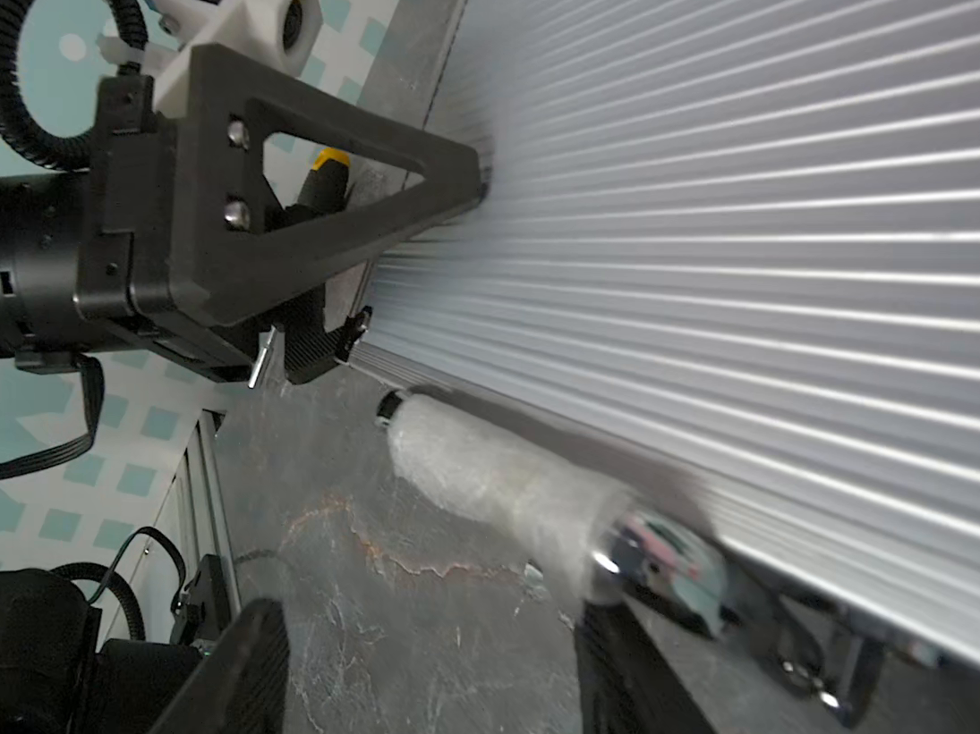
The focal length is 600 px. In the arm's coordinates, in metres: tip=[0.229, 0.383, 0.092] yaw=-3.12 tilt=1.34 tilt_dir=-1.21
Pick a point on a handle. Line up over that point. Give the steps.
Handle: at (496, 475)
Going straight down, the gripper lands at: (721, 701)
Gap right in the image ≈ 0.015 m (measured parallel to the ground, though from here the point appears left of the landing spot)
Gap up in the image ≈ 0.023 m
Image right, in the arm's axes = (cos(yaw), sin(yaw)) = (cos(-3.12), sin(-3.12)) = (-1.000, -0.022)
Image up, in the arm's axes = (-sin(yaw), cos(yaw)) = (0.022, -1.000)
Move = gap right · image right + gap up · image up = 0.015 · (-1.000, -0.022) + 0.023 · (0.022, -1.000) = (-0.014, -0.023) m
New position = tip + move = (0.229, 0.383) + (-0.014, -0.023) = (0.215, 0.360) m
Distance to move = √((-0.014)² + (-0.023)²) = 0.027 m
Already lined up (within 0.02 m)? 0.027 ≥ 0.02, so no
